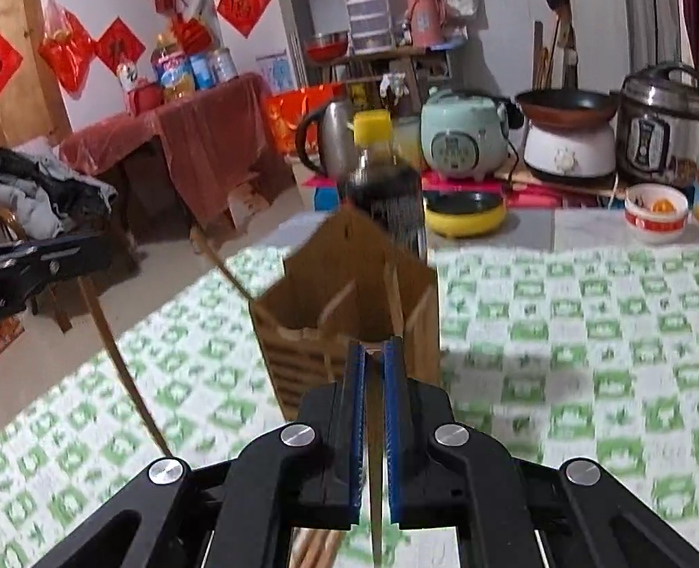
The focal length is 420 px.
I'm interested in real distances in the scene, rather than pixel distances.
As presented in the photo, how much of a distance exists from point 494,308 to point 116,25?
2900 millimetres

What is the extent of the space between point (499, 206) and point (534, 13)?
1.88m

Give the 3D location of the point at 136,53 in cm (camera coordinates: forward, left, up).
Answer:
(229.4, 148.1, 151.2)

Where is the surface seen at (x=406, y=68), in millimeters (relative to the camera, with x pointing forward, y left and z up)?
(1968, -285, 1107)

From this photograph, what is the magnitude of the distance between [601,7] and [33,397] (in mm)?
3145

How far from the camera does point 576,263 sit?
564mm

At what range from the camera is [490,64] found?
6.908ft

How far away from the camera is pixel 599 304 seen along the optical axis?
1.533 ft

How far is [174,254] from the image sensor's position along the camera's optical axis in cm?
212.2

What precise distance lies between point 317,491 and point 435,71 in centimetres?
227.1

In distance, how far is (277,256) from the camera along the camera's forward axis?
77.8 centimetres

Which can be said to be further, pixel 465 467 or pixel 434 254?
pixel 434 254

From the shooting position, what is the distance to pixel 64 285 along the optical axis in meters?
2.06

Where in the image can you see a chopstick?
(376, 493)

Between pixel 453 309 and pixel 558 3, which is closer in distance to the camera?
pixel 453 309

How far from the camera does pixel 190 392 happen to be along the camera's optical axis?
0.46m

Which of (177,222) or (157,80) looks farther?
(177,222)

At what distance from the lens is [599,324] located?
43.7 centimetres
